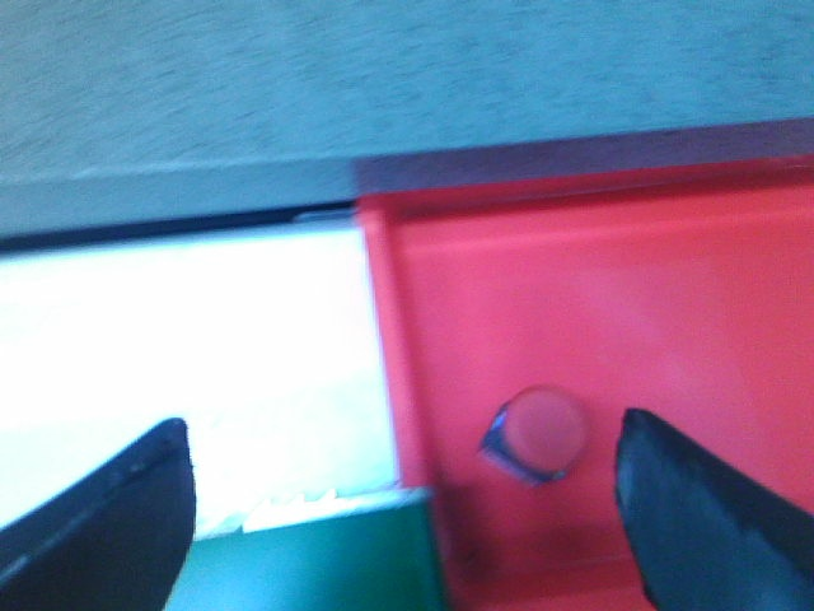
Query: How far ahead of the fingertips is the red tray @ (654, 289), measured along the gripper's pointing direction? Give it in cm. Answer in JSON.
Result: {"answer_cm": 26.0}
Query: what's the side-to-side gap from the fingers to the red tray
Give it in cm. Answer in JSON. Positive means left.
Result: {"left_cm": -14.7}
